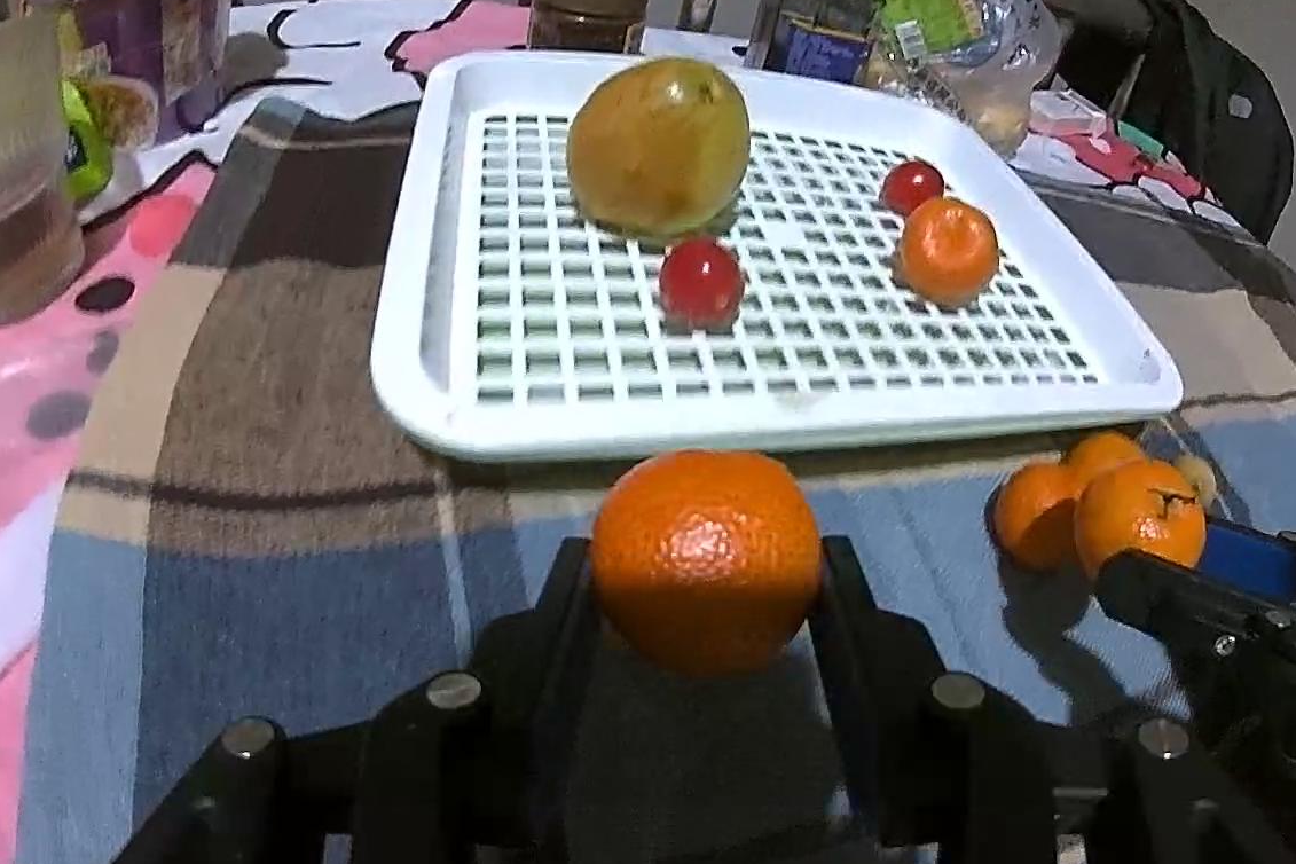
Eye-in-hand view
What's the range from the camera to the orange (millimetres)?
Approximately 100 mm
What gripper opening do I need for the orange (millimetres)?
Approximately 36 mm
